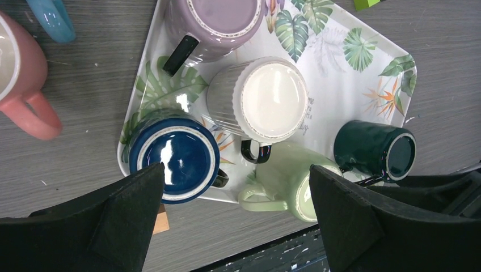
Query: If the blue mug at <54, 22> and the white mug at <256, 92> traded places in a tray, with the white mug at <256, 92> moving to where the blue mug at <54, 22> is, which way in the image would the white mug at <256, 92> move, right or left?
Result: Left
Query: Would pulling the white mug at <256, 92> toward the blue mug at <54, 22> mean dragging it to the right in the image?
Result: No
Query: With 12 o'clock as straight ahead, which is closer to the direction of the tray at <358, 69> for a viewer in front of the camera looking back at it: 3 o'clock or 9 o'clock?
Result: 9 o'clock
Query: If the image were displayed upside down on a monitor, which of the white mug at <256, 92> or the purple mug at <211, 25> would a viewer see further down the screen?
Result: The purple mug
